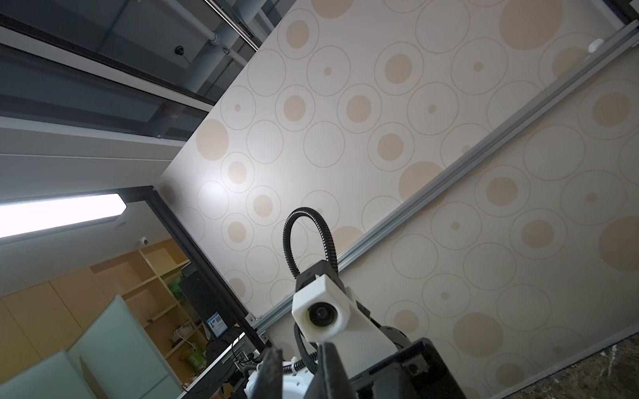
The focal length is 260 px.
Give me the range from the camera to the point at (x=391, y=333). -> 11 inches
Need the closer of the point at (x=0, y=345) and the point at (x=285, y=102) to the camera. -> The point at (x=285, y=102)
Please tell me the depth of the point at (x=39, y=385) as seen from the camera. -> 77 inches
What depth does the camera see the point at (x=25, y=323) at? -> 89 inches
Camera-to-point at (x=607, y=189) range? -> 22 inches
